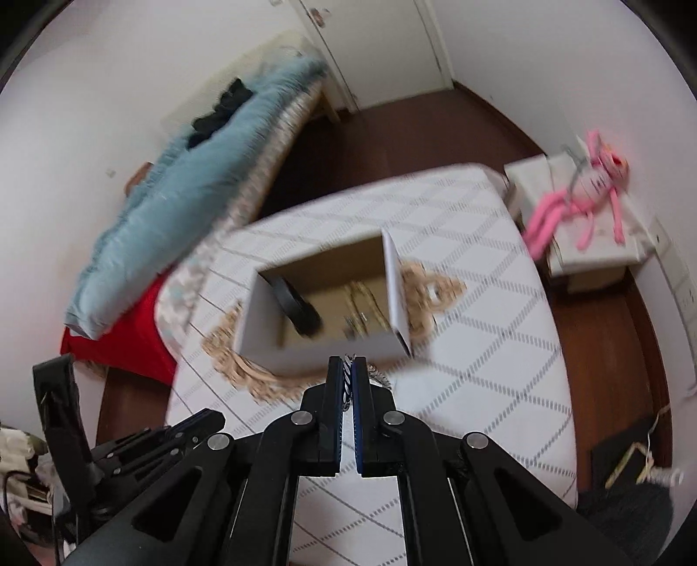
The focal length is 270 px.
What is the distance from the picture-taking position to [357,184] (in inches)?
48.75

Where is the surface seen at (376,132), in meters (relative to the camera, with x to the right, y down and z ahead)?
(0.194, -1.076, 1.523)

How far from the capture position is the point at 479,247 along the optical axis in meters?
0.298

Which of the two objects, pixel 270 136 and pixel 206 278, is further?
pixel 270 136

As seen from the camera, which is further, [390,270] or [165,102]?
[165,102]

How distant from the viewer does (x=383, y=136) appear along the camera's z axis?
1442 mm

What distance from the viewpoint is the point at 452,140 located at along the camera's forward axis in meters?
1.180

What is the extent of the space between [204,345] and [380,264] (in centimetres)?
31.3

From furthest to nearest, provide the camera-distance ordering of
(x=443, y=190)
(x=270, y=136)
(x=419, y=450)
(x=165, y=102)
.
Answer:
(x=165, y=102) → (x=270, y=136) → (x=443, y=190) → (x=419, y=450)

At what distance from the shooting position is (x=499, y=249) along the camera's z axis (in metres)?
0.285

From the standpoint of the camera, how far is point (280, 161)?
2.892 feet

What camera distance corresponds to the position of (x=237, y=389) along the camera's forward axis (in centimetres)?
32.7

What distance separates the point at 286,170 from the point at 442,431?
1.816 m

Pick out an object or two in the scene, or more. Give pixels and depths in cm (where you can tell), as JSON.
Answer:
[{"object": "black bracelet", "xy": [299, 311]}, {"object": "blue quilt", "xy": [187, 196], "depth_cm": 52.5}, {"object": "silver chain", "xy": [349, 377]}, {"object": "white diamond-patterned cloth", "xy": [501, 348], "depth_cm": 23.0}, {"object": "pink plush toy", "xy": [584, 192]}, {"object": "ornate gold-framed oval tray", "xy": [244, 370], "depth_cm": 34.0}]

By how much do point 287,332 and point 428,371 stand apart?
18.5 cm

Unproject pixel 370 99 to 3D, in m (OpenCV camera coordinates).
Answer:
(0.192, -1.615, 1.765)

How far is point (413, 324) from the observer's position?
0.284 meters

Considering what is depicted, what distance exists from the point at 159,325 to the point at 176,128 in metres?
2.416
